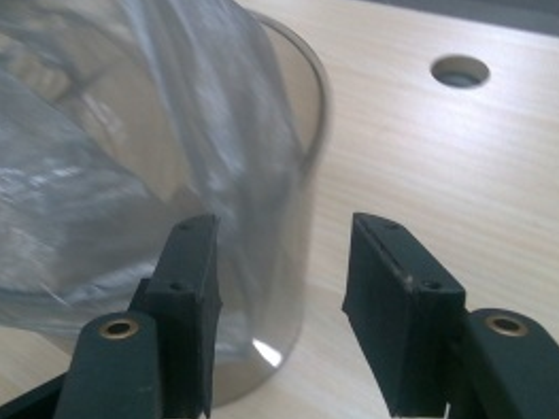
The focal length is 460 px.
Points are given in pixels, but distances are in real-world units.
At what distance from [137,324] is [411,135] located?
1.155 ft

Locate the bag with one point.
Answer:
(79,143)

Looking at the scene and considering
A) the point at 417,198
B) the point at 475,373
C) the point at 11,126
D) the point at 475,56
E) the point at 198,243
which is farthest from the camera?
the point at 475,56

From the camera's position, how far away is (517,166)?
359 millimetres

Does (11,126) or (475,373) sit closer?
(475,373)

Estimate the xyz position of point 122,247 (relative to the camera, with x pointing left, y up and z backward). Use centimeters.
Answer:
(5.6, -1.4, -16.0)

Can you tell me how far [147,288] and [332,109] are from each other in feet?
1.204

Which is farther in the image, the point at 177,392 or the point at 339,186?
the point at 339,186

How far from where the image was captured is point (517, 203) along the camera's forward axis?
13.30 inches

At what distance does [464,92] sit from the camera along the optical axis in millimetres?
415

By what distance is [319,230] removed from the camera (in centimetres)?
33.1

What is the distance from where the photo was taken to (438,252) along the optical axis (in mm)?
316

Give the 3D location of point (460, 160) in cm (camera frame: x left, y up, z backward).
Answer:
(-13.7, 3.7, -36.5)

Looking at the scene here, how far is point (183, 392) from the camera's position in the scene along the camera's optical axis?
73mm

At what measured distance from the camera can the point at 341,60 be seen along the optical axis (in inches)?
17.87

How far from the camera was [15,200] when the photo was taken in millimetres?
157

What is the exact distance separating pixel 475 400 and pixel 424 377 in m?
0.011

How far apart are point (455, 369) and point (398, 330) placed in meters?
0.010
